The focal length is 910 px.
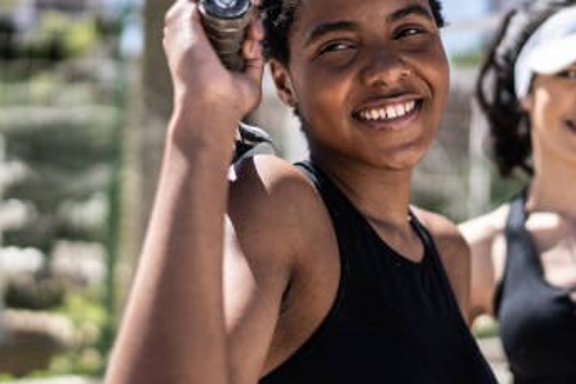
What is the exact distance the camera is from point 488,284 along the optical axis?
242cm

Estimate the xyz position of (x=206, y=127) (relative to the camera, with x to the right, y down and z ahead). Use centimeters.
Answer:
(-10, -8, 107)

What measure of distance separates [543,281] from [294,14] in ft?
3.52

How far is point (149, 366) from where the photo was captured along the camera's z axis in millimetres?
998

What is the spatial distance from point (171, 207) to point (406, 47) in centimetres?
68

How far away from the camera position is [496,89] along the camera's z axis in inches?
109

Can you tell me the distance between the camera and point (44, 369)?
799 centimetres

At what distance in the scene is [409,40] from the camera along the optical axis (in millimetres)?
1578

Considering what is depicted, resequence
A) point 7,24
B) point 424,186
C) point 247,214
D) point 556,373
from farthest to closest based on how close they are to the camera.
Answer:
point 424,186 → point 7,24 → point 556,373 → point 247,214

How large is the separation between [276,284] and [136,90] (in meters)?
5.68

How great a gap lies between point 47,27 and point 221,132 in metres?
25.6

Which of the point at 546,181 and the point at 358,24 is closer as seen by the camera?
the point at 358,24

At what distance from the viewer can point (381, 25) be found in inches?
60.6

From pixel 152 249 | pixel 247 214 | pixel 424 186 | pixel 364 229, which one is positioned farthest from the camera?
pixel 424 186

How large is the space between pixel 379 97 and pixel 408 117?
74 mm

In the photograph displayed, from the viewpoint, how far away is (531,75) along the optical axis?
251 centimetres

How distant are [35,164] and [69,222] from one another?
108cm

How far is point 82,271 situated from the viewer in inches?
532

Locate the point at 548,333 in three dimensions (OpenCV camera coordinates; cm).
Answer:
(62, 34, 218)

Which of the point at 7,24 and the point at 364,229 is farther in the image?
the point at 7,24

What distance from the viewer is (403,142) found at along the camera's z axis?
159cm

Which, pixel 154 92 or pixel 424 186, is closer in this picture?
pixel 154 92

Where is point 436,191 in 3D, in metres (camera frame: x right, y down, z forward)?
(1.71, -0.01, 10.52)
